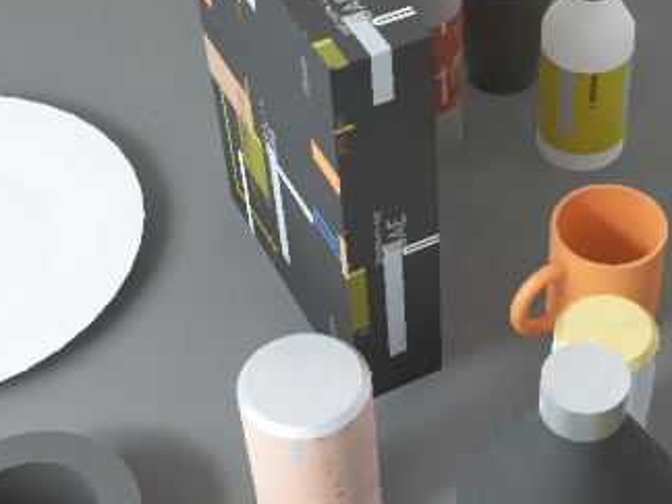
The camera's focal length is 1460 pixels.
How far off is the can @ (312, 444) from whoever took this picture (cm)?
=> 71.2
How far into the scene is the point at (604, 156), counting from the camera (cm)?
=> 97.9
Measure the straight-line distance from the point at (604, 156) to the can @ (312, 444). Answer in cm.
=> 36.6
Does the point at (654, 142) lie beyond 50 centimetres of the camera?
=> Yes
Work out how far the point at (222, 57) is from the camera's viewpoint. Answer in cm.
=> 86.1
